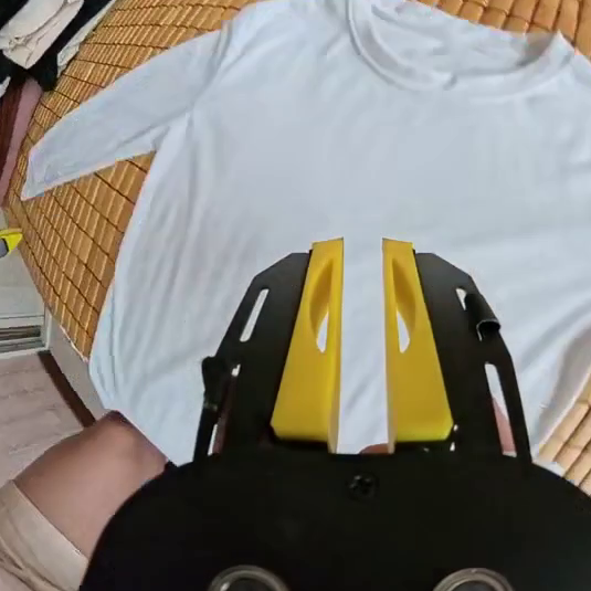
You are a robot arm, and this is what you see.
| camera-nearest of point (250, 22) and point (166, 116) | Point (250, 22). |
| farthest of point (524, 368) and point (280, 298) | Point (524, 368). |
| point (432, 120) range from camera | 20.4 centimeters. |
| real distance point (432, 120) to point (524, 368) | 20.8 centimeters. |
